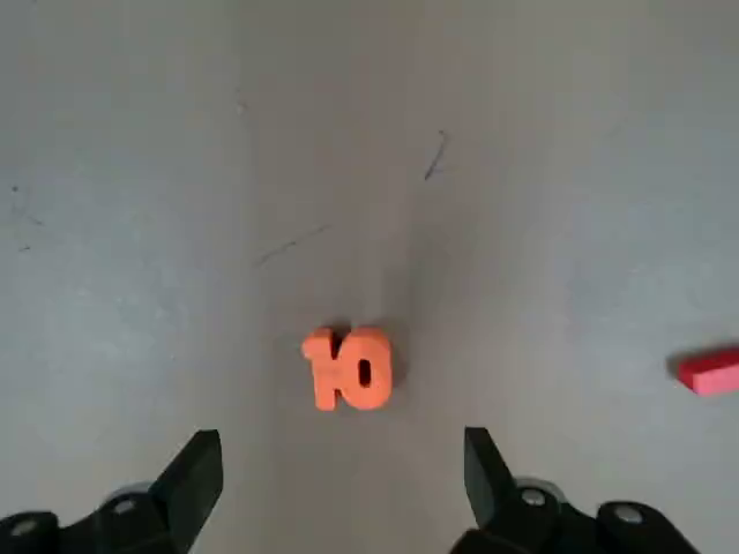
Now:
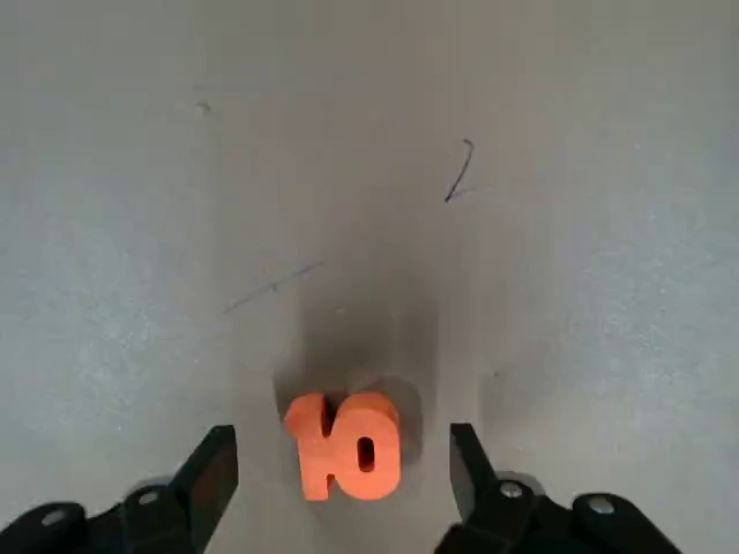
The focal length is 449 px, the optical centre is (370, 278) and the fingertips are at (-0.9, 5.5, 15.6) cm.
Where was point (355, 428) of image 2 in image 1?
[356, 353]
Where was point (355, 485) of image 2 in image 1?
[356, 397]
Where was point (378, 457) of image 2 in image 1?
[374, 375]
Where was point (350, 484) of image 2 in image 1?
[352, 396]
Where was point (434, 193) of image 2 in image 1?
[417, 172]
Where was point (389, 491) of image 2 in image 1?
[383, 402]
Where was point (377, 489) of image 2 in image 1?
[373, 401]
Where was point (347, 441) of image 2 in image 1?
[350, 363]
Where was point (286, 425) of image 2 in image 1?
[303, 349]
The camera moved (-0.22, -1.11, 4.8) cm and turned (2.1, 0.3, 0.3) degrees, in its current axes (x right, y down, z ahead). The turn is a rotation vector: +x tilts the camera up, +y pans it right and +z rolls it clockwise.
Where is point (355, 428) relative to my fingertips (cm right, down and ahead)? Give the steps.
Same point in image 1: (356, 353)
Lens distortion: small
Without the rotation = (356, 353) rotated by (-2.1, -0.3, -0.3) degrees = (354, 370)
Parallax in y = 370 − 428 = -58 px
Pixels from centre = 370 − 278 = 92 px
Depth = (focal length × move down − pixels from centre × move ahead) ÷ parallax = (449 × (-1.11) − 92 × 4.8) ÷ (-58) = (-498.39 − 441.6) ÷ (-58) = -939.99 ÷ (-58) = 16.2 cm
Right of the camera = (x − centre x) × depth ÷ focal length = (355 − 370) × 16.2 ÷ 449 = -0.5 cm
Down from the camera = (y − centre y) × depth ÷ focal length = (428 − 278) × 16.2 ÷ 449 = 5.4 cm
Offset = (right, down, depth) − fingertips = (-0.5, 5.4, 16.2) − (-0.9, 5.5, 15.6) = (0.4, -0.1, 0.6) cm
Between the fingers? maybe
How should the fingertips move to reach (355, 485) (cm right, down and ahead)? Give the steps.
Same point in image 1: (356, 397)
Lens distortion: small
Without the rotation = (356, 397) rotated by (-2.1, -0.3, -0.3) degrees = (354, 415)
Parallax in y = 415 − 485 = -70 px
Pixels from centre = 415 − 278 = 137 px
Depth = (focal length × move down − pixels from centre × move ahead) ÷ parallax = (449 × (-1.11) − 137 × 4.8) ÷ (-70) = (-498.39 − 657.6) ÷ (-70) = -1155.99 ÷ (-70) = 16.5 cm
Right of the camera = (x − centre x) × depth ÷ focal length = (355 − 370) × 16.5 ÷ 449 = -0.6 cm
Down from the camera = (y − centre y) × depth ÷ focal length = (485 − 278) × 16.5 ÷ 449 = 7.6 cm
Offset = (right, down, depth) − fingertips = (-0.6, 7.6, 16.5) − (-0.9, 5.5, 15.6) = (0.3, 2.1, 0.9) cm
Between the fingers? no
